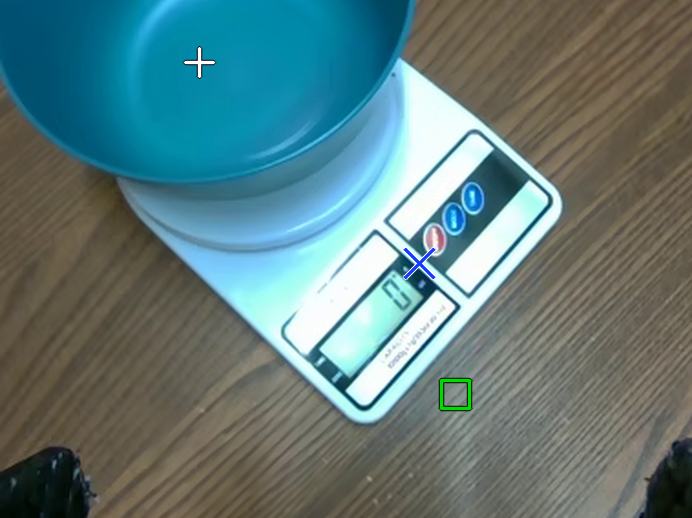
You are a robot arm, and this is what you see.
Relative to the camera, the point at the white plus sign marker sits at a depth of 29.3cm.
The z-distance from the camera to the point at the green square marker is 28.3cm.
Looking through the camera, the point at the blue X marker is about 28.3cm away.
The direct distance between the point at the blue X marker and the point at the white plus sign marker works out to 14.4cm.
